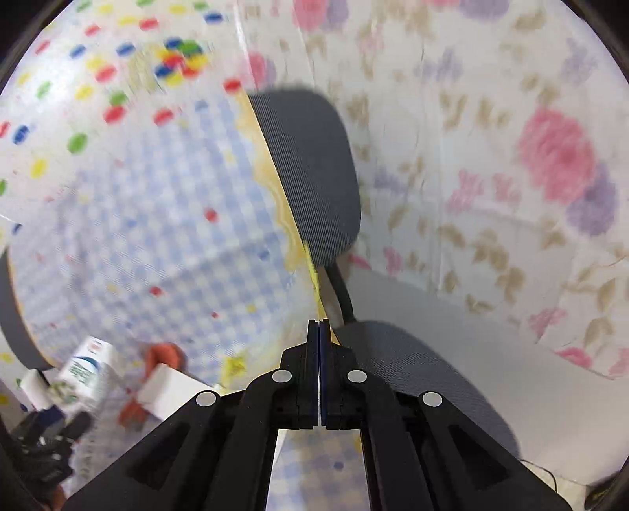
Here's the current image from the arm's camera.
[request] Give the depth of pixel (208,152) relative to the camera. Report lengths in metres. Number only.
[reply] 0.259
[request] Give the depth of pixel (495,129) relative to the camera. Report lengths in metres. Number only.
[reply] 0.195
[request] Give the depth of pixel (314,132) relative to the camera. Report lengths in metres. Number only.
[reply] 0.280
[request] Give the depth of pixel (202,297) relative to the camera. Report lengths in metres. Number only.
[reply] 0.301
